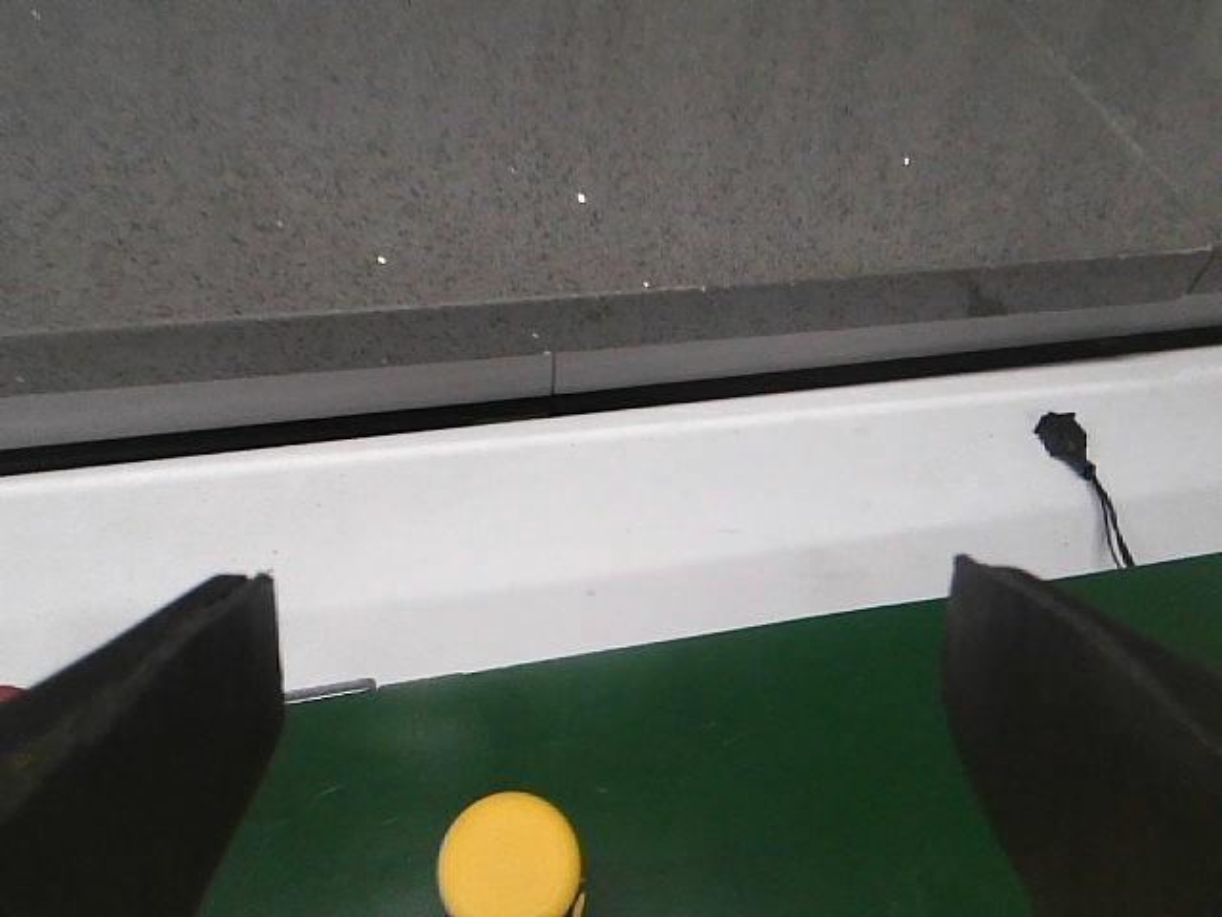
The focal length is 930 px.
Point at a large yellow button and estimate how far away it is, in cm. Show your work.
Location: (510, 854)
Opposite edges: (440, 853), (579, 853)
Size in pixels = 579 - 440 = 139 px
Actual size ≈ 3.4 cm
Depth = focal length * actual size / size in pixels = 930 * 3.4 / 139 = 22.7 cm
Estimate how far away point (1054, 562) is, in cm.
48.9
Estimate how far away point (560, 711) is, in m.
0.351
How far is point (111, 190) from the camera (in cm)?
48.8
